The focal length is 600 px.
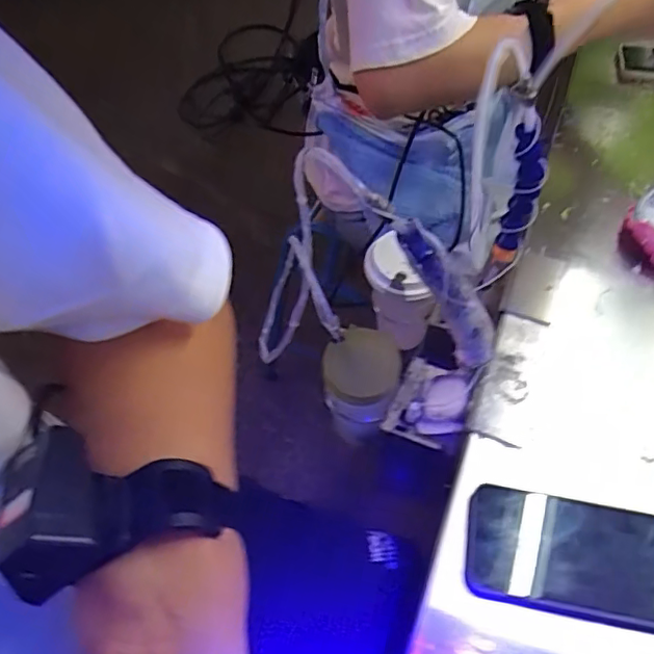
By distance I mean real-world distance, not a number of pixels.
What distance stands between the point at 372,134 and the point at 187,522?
634 mm

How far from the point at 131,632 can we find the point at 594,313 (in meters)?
0.491

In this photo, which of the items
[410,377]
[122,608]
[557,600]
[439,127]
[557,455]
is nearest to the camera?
[122,608]

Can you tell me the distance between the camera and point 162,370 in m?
0.329

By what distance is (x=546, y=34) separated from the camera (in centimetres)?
56.4

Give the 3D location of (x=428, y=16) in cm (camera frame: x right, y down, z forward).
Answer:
(8.8, -26.9, 49.9)

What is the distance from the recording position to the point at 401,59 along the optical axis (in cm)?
51.6

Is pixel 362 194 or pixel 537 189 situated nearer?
pixel 362 194

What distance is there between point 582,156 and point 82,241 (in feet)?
2.251

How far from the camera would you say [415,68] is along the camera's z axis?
1.719 ft

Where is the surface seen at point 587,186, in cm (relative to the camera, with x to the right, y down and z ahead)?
(34.8, -18.7, 76.9)

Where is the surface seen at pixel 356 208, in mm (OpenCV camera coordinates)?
(43, -170, 840)

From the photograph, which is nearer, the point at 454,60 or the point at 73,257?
the point at 73,257

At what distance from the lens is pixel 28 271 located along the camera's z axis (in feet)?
0.806

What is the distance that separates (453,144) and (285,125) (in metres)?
0.225

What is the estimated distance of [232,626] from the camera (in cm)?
24.9

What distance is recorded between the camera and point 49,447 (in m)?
0.269

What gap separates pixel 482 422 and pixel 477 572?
12.3cm

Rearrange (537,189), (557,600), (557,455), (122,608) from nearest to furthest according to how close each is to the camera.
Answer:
(122,608) < (557,600) < (557,455) < (537,189)

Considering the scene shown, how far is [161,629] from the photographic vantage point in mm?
242

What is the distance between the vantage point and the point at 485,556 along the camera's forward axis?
0.435 metres

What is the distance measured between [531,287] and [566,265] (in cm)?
4.9

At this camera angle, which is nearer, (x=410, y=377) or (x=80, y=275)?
(x=80, y=275)
